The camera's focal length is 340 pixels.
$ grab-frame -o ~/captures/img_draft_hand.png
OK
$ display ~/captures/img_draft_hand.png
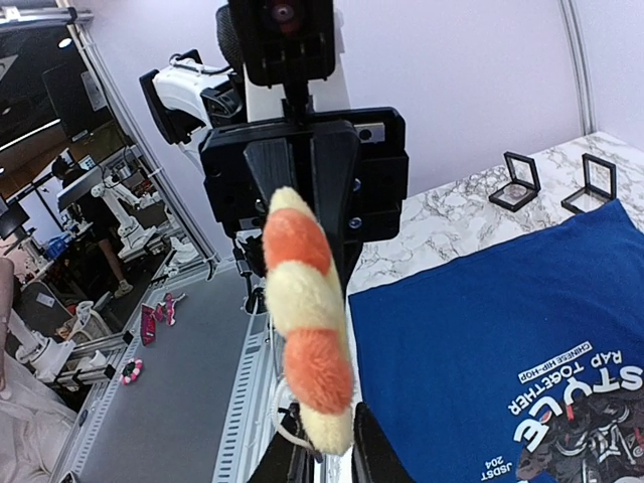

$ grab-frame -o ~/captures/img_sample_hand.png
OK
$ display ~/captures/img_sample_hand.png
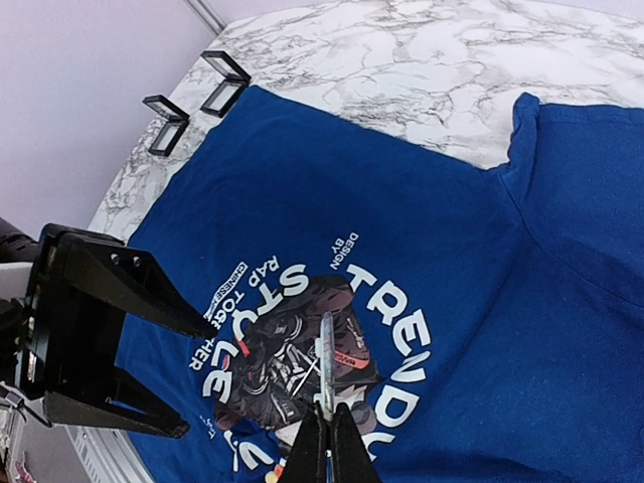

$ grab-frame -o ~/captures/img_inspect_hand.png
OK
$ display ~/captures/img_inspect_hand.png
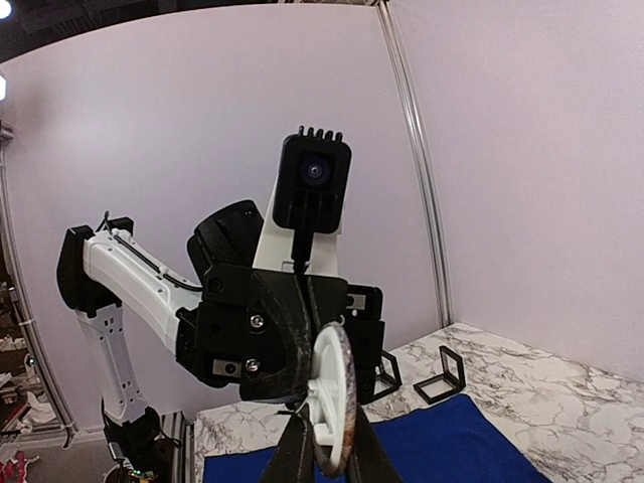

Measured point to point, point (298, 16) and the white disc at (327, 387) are 89.6 cm apart.
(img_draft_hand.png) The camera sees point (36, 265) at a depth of 241.5 cm.
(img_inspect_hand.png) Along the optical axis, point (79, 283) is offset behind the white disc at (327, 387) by 26.8 cm.
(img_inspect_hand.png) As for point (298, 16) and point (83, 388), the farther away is point (298, 16).
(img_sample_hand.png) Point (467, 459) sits 18.4 cm from the camera.
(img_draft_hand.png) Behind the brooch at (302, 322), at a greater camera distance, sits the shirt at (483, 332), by 31.7 cm.
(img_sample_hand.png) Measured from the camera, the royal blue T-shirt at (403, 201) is 28.9 cm away.
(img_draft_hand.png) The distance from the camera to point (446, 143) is 70.5 cm.
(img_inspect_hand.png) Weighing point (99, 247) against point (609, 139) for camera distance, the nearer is point (99, 247).
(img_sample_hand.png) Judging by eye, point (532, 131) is 23.0 cm from the camera.
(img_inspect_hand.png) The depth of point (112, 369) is 40.3 cm.
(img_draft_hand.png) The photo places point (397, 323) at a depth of 45.5 cm.
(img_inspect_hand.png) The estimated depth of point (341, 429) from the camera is 6.8 cm.
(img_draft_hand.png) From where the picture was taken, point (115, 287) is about 346.7 cm away.
